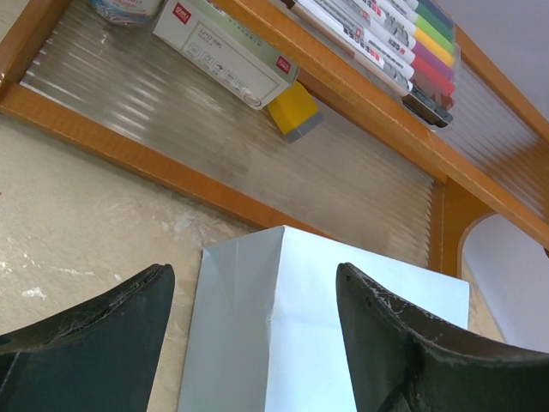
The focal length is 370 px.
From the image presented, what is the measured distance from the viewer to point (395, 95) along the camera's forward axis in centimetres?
23.6

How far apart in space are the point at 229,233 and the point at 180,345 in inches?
3.97

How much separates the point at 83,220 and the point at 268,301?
0.15 m

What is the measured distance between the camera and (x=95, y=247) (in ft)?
0.86

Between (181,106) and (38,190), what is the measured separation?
0.13 m

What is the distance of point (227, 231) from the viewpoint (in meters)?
0.33

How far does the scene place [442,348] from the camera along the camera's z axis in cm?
6.7

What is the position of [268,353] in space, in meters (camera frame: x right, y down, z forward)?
(-0.004, 0.079, 0.198)

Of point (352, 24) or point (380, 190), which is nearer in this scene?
point (352, 24)

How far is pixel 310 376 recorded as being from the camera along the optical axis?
8.23 inches

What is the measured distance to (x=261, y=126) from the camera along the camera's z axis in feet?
1.21

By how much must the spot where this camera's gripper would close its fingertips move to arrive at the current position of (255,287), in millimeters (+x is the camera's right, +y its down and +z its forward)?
(-3, 24, 78)

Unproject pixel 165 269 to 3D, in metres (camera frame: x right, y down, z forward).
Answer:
(-0.041, 0.024, 0.137)

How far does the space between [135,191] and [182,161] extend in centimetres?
4.7

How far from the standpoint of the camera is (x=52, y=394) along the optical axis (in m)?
0.07

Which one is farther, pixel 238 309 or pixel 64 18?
pixel 64 18

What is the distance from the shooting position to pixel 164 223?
0.971 feet

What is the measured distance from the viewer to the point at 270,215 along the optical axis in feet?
1.10

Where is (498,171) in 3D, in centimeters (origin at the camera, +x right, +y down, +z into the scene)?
(19.4, -3.0, 31.9)

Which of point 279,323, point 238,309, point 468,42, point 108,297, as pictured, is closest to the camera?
point 108,297

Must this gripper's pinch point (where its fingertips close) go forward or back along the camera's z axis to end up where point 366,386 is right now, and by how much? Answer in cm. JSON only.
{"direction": "back", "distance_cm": 4.6}

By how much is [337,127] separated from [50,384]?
40.4 cm

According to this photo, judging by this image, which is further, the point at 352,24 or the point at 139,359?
the point at 352,24

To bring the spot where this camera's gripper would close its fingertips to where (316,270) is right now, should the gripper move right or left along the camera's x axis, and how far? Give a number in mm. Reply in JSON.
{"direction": "right", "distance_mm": 34}

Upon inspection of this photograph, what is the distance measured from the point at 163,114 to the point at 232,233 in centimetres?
11.7

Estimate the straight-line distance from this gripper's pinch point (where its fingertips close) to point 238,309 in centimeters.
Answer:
9.6

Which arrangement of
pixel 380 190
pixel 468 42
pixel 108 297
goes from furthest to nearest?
pixel 380 190, pixel 468 42, pixel 108 297
